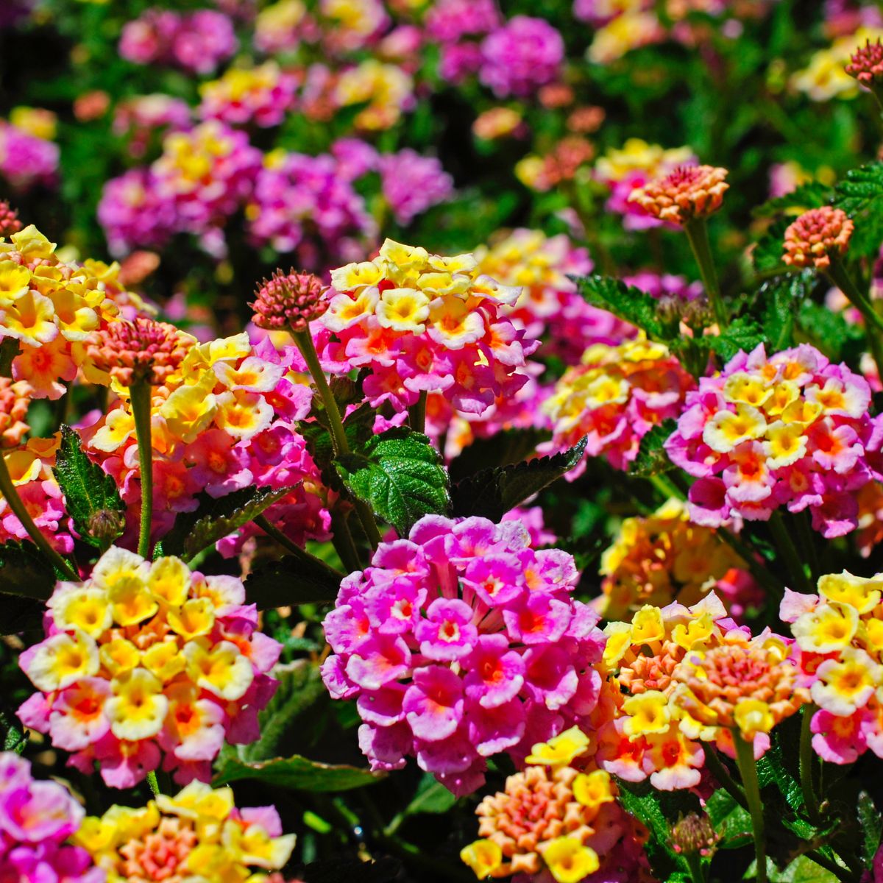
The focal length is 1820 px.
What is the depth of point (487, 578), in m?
0.244
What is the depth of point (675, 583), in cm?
31.6
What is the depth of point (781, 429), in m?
0.265
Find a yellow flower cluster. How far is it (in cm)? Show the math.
Pixel: (663, 562)
Edges: (601, 583), (728, 547)
Apparent span = sqrt((728 - 601)**2 + (583 - 547)**2) = 132 px
True span ~ 2.3 cm
Depth = focal length * true span / apparent span = 1820 * 2.3 / 132 = 31.7 cm
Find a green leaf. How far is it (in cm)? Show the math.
Pixel: (297, 773)
Edges: (221, 770), (383, 777)
Apparent span = sqrt((383 - 221)**2 + (777 - 770)**2) = 162 px
True span ~ 2.2 cm
Depth = focal length * true span / apparent span = 1820 * 2.2 / 162 = 24.7 cm
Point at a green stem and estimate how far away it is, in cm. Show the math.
Pixel: (334, 424)
Edges: (302, 332), (376, 547)
Apparent span = sqrt((376 - 302)**2 + (547 - 332)**2) = 227 px
True span ~ 3.3 cm
Depth = focal length * true span / apparent span = 1820 * 3.3 / 227 = 26.5 cm
